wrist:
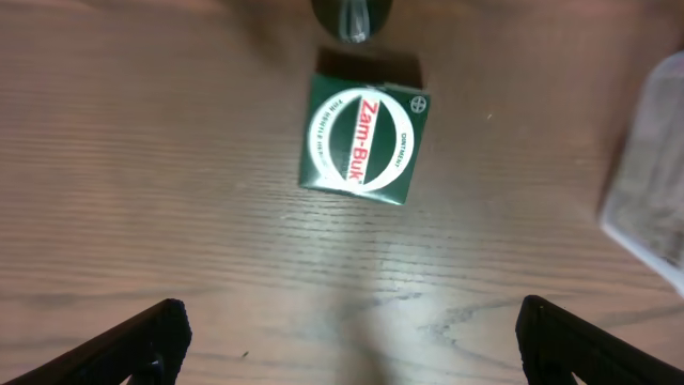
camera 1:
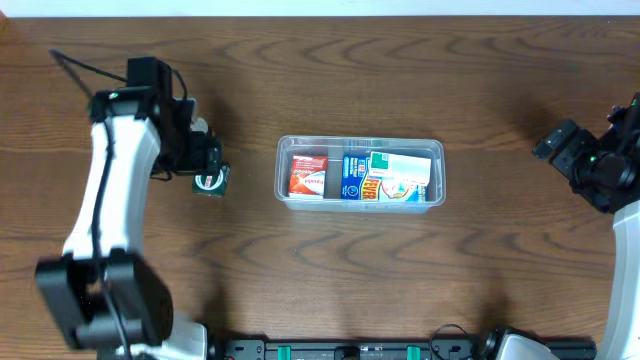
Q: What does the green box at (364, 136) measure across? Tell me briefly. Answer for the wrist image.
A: Width-wise, the green box at (364, 136) comes in at 6.1cm.
